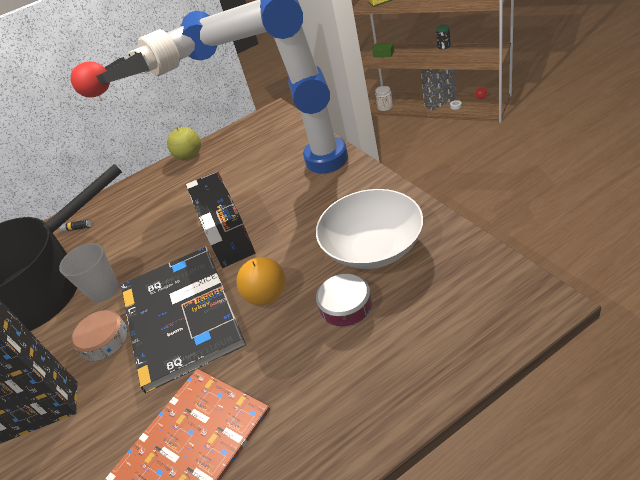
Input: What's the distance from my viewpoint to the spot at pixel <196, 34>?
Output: Approx. 1048 mm.
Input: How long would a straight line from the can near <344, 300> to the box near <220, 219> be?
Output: Approx. 268 mm.
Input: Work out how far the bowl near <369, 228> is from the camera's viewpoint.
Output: Approx. 989 mm.
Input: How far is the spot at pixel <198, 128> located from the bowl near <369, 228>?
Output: Approx. 826 mm.
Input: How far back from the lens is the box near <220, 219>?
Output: Approx. 951 mm.
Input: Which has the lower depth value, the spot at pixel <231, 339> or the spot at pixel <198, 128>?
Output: The spot at pixel <231, 339>.
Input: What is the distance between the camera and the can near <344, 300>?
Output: Approx. 841 mm.
